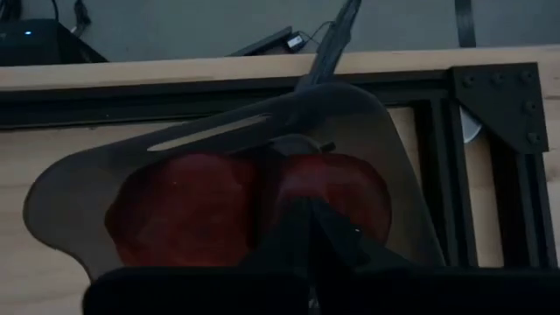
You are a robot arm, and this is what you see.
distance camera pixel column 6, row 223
roughly 16.8 centimetres
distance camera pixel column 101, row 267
roughly 12.6 centimetres
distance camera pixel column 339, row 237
roughly 7.2 centimetres
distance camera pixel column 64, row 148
roughly 17.3 centimetres
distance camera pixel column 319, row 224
roughly 8.1 centimetres
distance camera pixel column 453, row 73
roughly 17.8 centimetres
